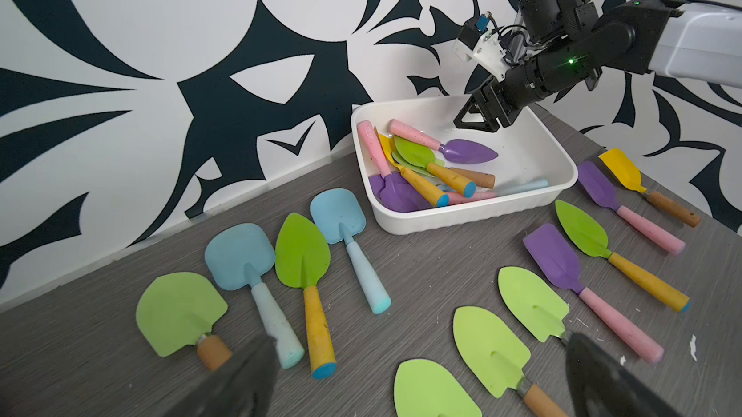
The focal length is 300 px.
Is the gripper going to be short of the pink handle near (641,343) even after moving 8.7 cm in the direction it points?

yes

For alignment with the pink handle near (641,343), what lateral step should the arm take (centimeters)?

28.0 cm right

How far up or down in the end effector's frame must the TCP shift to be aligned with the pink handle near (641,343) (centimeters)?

24.3 cm down

